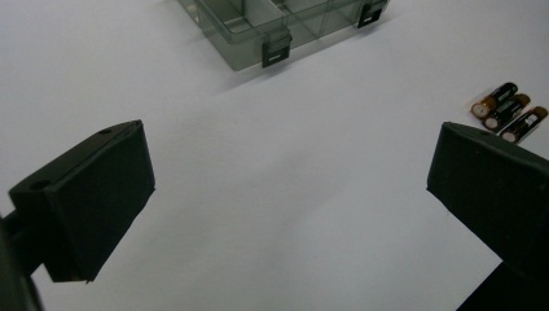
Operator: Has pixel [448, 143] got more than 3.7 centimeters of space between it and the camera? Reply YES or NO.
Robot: YES
